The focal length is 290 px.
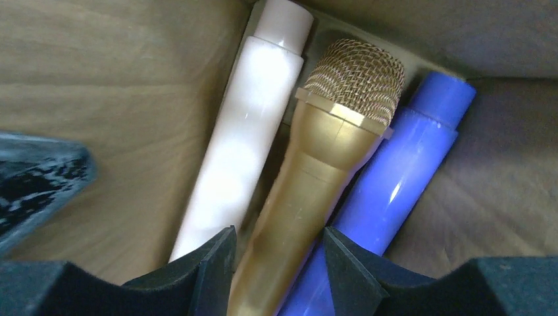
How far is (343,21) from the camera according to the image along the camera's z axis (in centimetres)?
14.3

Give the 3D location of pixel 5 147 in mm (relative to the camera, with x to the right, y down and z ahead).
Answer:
(-60, -3, 61)

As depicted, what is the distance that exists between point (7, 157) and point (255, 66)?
0.098 m

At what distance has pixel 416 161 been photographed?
0.456 feet

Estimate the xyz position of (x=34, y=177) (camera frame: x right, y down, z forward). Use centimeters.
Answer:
(-6.3, 0.4, 7.2)

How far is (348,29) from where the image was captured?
0.145m

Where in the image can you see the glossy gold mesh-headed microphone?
(322, 158)

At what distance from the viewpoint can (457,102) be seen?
0.132 m

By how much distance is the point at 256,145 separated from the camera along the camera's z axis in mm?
147

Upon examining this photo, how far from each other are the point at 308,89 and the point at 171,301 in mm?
102

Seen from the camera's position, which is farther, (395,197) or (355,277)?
(395,197)

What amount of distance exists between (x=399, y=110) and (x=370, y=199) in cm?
4.7

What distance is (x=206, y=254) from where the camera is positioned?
0.320 feet

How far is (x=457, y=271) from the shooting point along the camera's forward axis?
40mm

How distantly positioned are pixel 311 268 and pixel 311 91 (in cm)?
9.2

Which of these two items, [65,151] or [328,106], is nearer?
[65,151]

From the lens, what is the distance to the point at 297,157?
5.37 inches

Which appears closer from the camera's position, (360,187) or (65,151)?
(65,151)
